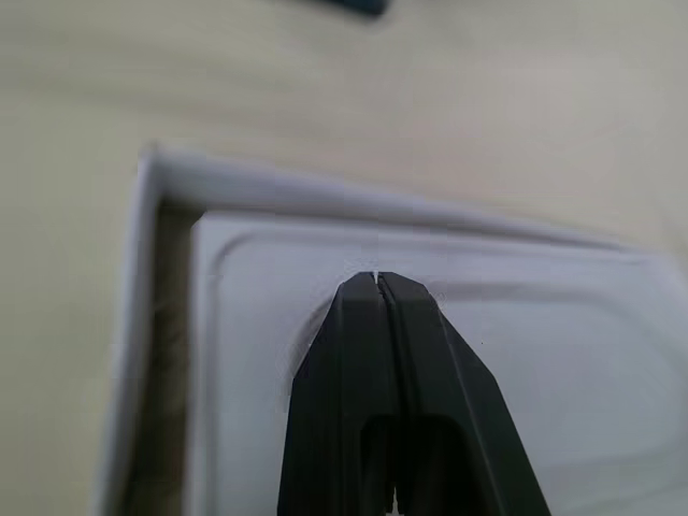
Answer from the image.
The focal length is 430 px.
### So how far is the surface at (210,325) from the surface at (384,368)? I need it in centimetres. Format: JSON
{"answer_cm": 4.7}

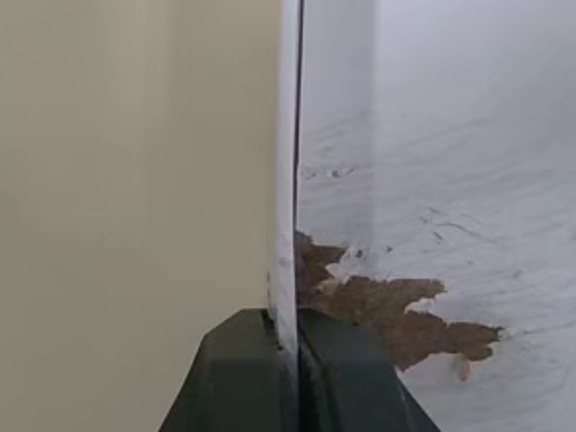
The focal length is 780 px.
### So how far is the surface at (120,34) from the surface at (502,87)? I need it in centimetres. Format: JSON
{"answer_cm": 6.0}

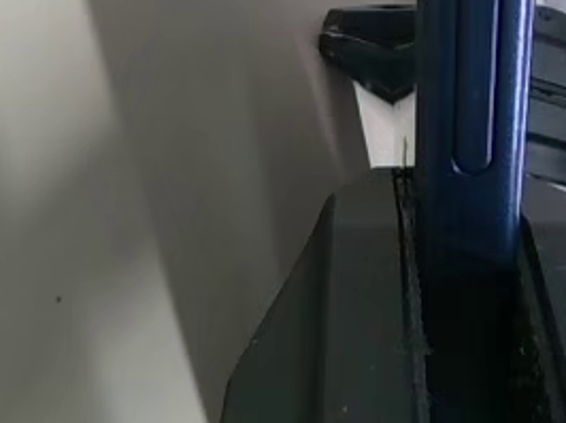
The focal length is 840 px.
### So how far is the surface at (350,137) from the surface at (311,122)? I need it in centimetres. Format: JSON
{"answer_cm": 1.9}

